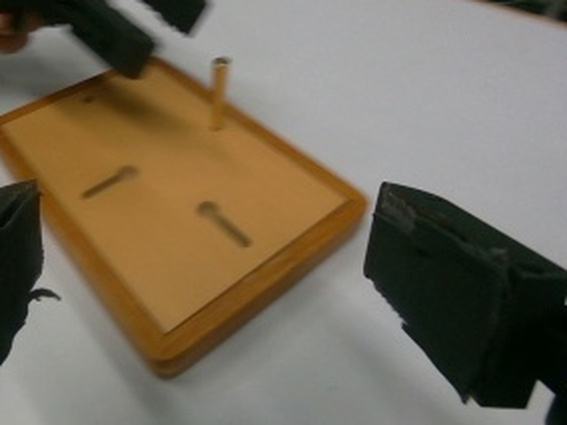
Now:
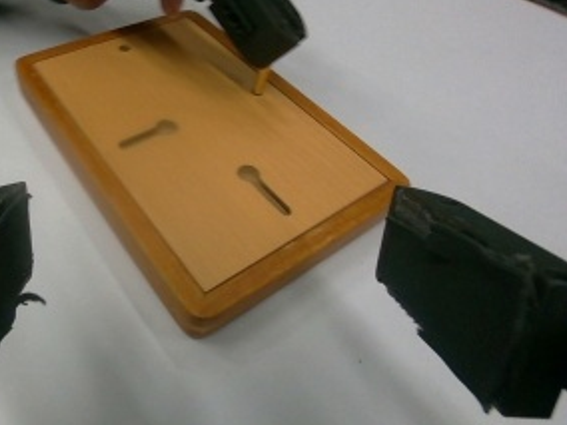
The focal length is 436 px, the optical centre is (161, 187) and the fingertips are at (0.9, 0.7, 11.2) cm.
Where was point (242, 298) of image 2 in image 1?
[203, 336]
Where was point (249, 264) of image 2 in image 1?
[209, 301]
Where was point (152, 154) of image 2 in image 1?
[114, 201]
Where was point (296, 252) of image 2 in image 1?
[256, 284]
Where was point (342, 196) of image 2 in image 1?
[301, 222]
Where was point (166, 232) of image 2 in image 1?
[127, 277]
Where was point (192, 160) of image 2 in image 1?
[153, 203]
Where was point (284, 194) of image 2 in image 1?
[244, 226]
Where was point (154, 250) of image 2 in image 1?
[117, 296]
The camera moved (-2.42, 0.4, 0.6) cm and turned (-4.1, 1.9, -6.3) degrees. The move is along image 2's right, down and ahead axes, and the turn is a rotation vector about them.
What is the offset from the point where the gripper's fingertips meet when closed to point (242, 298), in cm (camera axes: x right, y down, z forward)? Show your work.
Same point in image 1: (203, 336)
Lens distortion: small
Corrected for the turn = (203, 336) rotated by (4.1, -1.9, 6.3) degrees = (173, 305)
Shift in x = 173 - 242 = -69 px
Pixels from centre = 173 - 161 = 12 px
Depth = (focal length × move right - pixels from centre × move ahead) / shift = (436 × (-2.42) - 12 × 0.6) / (-69) = (-1055.12 - 7.2) / (-69) = -1062.32 / (-69) = 15.4 cm
Right of the camera = (x - centre x) × depth / focal length = (242 - 161) × 15.4 / 436 = 2.9 cm
Down from the camera = (y - centre y) × depth / focal length = (298 - 187) × 15.4 / 436 = 3.9 cm
From the fingertips = (right, down, depth) - fingertips = (2.9, 3.9, 15.4) - (0.9, 0.7, 11.2) = (2.0, 3.2, 4.2) cm
Between the fingers? no
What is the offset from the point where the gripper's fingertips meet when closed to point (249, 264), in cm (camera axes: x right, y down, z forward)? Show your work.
Same point in image 1: (209, 301)
Lens distortion: small
Corrected for the turn = (209, 301) rotated by (4.1, -1.9, 6.3) degrees = (183, 272)
Shift in x = 183 - 249 = -66 px
Pixels from centre = 183 - 161 = 22 px
Depth = (focal length × move right - pixels from centre × move ahead) / shift = (436 × (-2.42) - 22 × 0.6) / (-66) = (-1055.12 - 13.2) / (-66) = -1068.32 / (-66) = 16.2 cm
Right of the camera = (x - centre x) × depth / focal length = (249 - 161) × 16.2 / 436 = 3.3 cm
Down from the camera = (y - centre y) × depth / focal length = (264 - 187) × 16.2 / 436 = 2.9 cm
From the fingertips = (right, down, depth) - fingertips = (3.3, 2.9, 16.2) - (0.9, 0.7, 11.2) = (2.4, 2.2, 5.0) cm
Between the fingers? no
